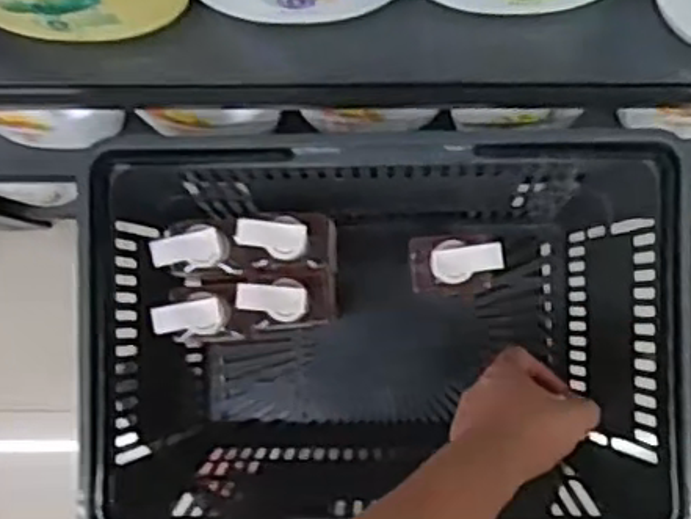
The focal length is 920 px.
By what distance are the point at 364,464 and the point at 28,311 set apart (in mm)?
1343

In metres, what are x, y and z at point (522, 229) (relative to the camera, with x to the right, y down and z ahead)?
(0.181, -0.030, 0.944)

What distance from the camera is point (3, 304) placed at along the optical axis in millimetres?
1997

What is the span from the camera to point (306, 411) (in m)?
0.968

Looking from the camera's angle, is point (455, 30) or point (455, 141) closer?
point (455, 30)

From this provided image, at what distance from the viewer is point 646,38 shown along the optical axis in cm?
51.1

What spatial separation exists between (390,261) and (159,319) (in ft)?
1.005

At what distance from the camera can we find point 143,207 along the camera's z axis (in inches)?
33.36

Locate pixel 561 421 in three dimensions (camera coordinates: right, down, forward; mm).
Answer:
(149, 111, 628)

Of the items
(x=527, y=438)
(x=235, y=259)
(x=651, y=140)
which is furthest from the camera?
(x=235, y=259)

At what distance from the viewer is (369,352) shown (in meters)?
0.973

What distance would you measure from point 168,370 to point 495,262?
1.043 ft

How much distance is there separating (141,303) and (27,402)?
4.630 ft

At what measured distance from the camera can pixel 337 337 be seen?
38.21 inches

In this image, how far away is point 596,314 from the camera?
886mm

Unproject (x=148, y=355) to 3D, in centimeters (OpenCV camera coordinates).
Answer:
(-17.4, 8.5, 81.3)

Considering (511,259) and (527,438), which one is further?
(511,259)

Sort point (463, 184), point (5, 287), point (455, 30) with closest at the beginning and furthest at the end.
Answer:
1. point (455, 30)
2. point (463, 184)
3. point (5, 287)

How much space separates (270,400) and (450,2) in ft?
1.868

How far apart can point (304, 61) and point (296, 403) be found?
1.637 ft

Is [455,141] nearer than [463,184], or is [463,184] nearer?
[455,141]

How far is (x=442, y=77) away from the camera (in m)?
0.562

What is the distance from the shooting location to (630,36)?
1.685 feet
